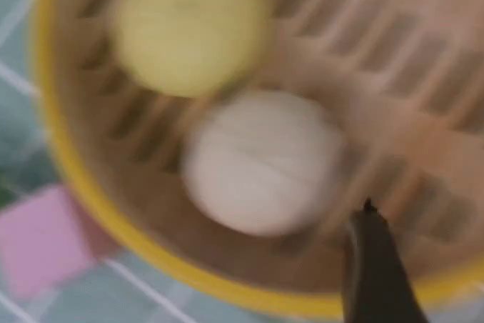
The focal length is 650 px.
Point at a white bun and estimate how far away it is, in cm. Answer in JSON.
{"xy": [262, 163], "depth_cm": 21.3}
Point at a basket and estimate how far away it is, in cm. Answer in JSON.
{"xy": [78, 178], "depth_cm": 22.7}
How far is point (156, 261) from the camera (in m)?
0.215
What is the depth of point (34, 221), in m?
0.251
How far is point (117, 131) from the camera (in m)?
0.259
